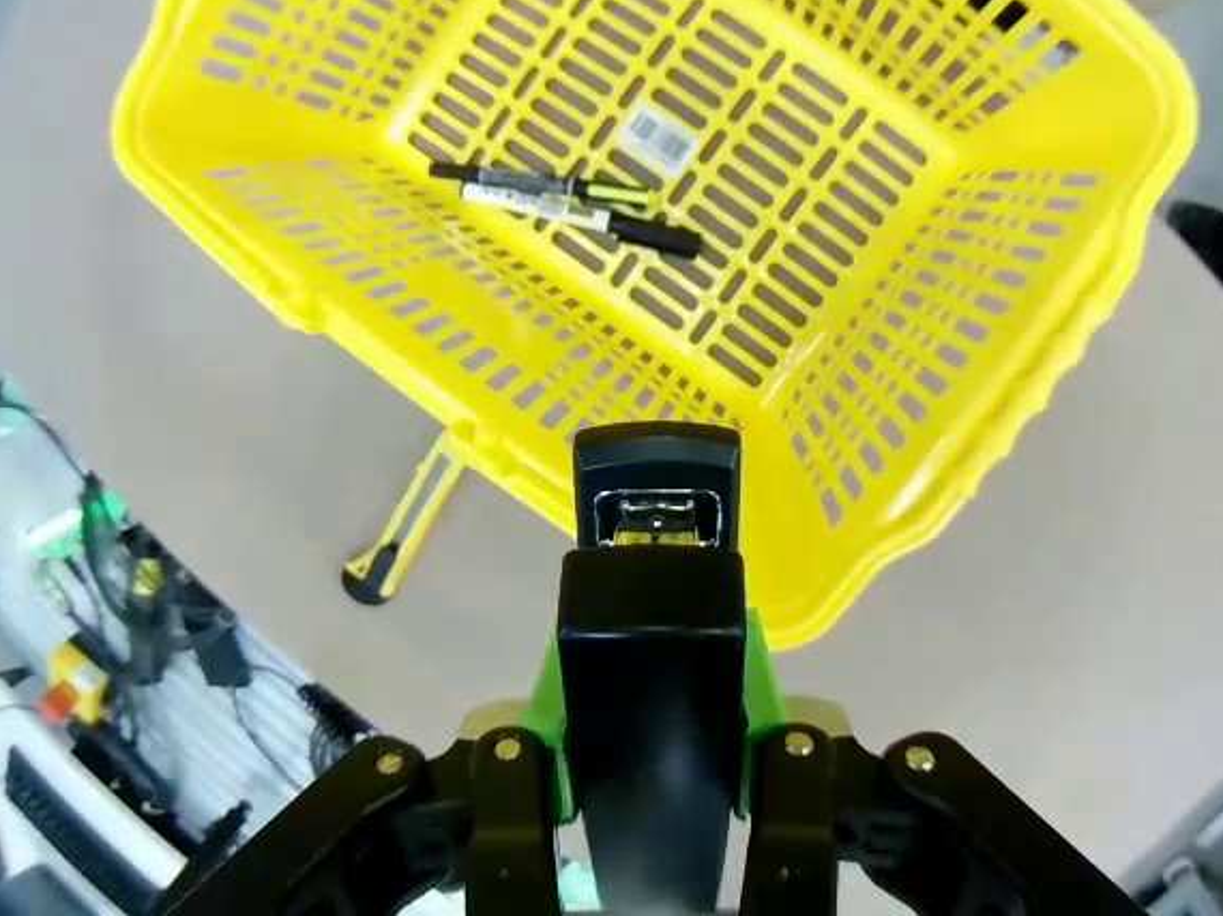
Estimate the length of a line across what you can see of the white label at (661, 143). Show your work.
True span ≈ 4.0 cm
Endpoints: (627, 120), (688, 161)
Span in the image = √((688 − 627)² + (161 − 120)²) = 73 px
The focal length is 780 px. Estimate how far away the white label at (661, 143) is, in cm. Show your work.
Distance = focal length × true span ÷ span in the image = 780 × 4.0 ÷ 73 = 42.7 cm
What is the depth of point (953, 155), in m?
0.377
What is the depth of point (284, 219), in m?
0.284
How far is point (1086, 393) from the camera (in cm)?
40.5
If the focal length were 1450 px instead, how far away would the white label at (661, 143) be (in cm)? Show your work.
Distance = focal length × true span ÷ span in the image = 1450 × 4.0 ÷ 73 = 79.5 cm
